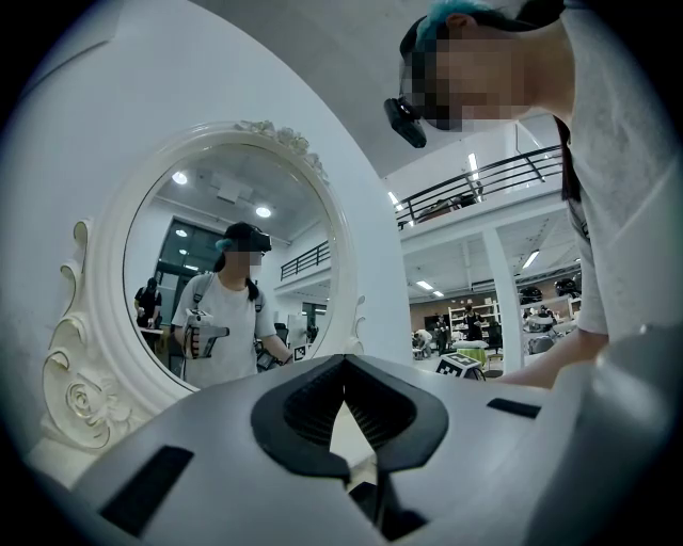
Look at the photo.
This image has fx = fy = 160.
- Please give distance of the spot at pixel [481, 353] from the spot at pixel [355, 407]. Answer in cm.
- Somewhere around 405.8 centimeters.
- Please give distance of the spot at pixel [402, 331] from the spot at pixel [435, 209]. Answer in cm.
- Somewhere around 317.3 centimeters.
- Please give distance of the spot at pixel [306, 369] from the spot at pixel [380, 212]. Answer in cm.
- Somewhere around 89.7 centimeters.
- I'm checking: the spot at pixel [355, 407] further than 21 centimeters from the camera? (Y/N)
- N.
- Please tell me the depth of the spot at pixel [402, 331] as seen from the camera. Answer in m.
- I'd say 0.743 meters.
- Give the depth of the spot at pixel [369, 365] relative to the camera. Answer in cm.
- It's about 8.8 centimeters away.
